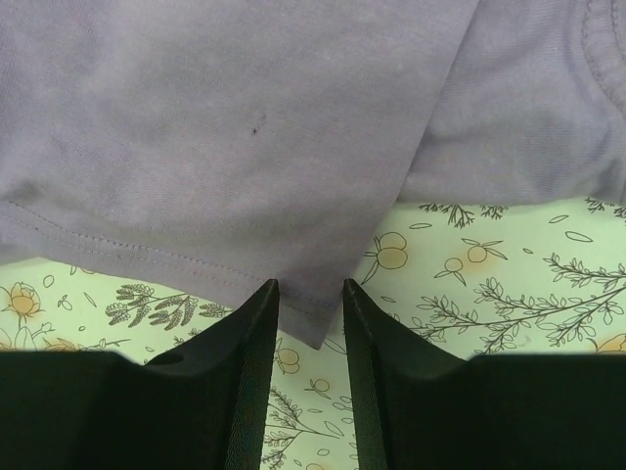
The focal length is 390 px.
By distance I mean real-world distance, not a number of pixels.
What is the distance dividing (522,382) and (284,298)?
12.8 cm

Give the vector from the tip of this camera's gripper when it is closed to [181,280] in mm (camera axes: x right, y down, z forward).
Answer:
(-53, -2, 10)

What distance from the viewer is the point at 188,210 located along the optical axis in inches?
5.32

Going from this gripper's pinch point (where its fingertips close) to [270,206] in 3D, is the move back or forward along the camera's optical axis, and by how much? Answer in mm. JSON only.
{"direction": "back", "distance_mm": 18}

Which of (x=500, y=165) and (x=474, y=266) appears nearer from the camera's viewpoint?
(x=500, y=165)

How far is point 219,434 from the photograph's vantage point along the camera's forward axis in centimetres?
6.1

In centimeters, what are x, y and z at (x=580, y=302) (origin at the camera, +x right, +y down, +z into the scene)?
(9.7, 2.3, 13.8)

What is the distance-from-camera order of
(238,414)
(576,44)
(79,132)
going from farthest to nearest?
(79,132) → (576,44) → (238,414)

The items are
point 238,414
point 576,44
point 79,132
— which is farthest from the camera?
point 79,132

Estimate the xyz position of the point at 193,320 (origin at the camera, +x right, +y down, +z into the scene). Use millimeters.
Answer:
(-54, 36, 172)

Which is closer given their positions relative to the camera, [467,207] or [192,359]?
[192,359]

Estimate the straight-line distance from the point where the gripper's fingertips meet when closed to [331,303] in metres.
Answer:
0.01

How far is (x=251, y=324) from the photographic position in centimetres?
9.7

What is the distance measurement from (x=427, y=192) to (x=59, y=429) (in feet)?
0.37

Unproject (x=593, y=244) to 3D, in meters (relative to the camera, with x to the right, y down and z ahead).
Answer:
(0.096, 0.002, 0.130)

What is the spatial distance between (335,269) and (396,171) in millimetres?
46

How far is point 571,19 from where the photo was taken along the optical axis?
10.4 centimetres

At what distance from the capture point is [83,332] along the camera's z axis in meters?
0.19

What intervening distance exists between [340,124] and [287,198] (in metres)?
0.03

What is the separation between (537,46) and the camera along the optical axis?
10.5cm

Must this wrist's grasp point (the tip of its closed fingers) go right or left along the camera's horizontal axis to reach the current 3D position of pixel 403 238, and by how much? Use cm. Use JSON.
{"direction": "right", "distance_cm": 3.4}

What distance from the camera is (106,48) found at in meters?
0.12

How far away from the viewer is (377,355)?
7.7cm

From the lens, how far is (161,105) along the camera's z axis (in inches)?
4.85

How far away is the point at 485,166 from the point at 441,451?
0.310 ft

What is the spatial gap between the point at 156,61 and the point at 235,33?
0.03 metres

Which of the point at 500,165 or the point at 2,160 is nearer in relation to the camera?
the point at 500,165
